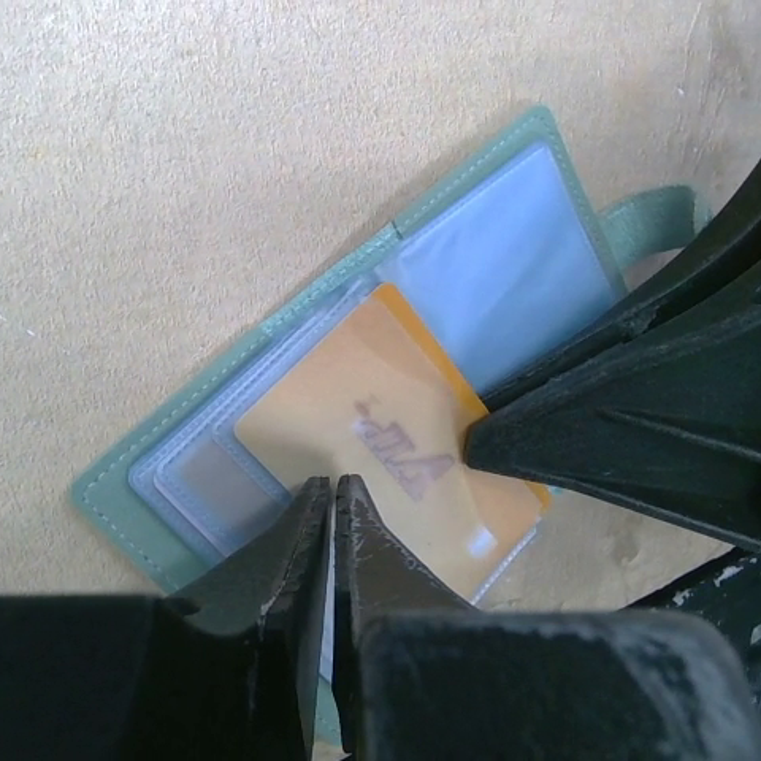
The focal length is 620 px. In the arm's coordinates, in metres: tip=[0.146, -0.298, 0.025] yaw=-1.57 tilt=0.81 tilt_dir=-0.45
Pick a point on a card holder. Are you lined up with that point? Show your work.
Card holder: pixel (129, 476)
Spot straight below the gripper: (309, 473)
Offset right in the image ≈ -0.044 m
Offset up in the image ≈ 0.004 m
Image right, in the arm's axes = (cos(yaw), sin(yaw)) = (cos(-1.57), sin(-1.57)) = (0.001, -1.000)
Image up, in the arm's axes = (-sin(yaw), cos(yaw)) = (1.000, 0.001)
Move = offset right × image right + offset up × image up = -0.044 × (0.001, -1.000) + 0.004 × (1.000, 0.001) = (0.004, 0.044) m
New position = tip + move = (0.146, -0.298) + (0.004, 0.044) = (0.150, -0.254) m
Distance to move = √(0.004² + 0.044²) = 0.044 m
Lined up (within 0.02 m)? 0.044 ≥ 0.02, so no
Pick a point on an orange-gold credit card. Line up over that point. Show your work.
Orange-gold credit card: pixel (359, 428)
Spot straight below the gripper: (309, 473)
Offset right in the image ≈ 0.011 m
Offset up in the image ≈ 0.013 m
Image right, in the arm's axes = (cos(yaw), sin(yaw)) = (cos(-1.57), sin(-1.57)) = (0.001, -1.000)
Image up, in the arm's axes = (-sin(yaw), cos(yaw)) = (1.000, 0.001)
Move = offset right × image right + offset up × image up = 0.011 × (0.001, -1.000) + 0.013 × (1.000, 0.001) = (0.013, -0.011) m
New position = tip + move = (0.146, -0.298) + (0.013, -0.011) = (0.159, -0.309) m
Distance to move = √(0.013² + (-0.011)²) = 0.017 m
Already lined up (within 0.02 m)? 0.017 < 0.02, so yes
